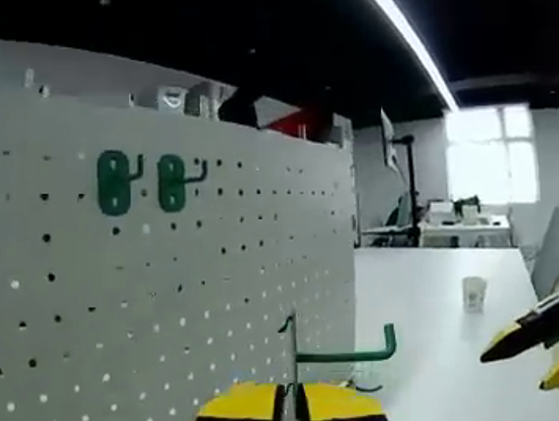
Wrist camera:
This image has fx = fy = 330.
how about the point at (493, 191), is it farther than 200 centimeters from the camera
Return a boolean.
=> true
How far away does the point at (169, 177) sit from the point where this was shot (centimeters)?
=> 24.9 centimeters
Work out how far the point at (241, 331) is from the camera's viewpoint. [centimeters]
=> 30.5 centimeters
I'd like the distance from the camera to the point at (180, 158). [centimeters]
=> 25.8 centimeters
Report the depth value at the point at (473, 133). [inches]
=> 192.6 inches
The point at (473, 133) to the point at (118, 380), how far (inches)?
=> 235.6 inches
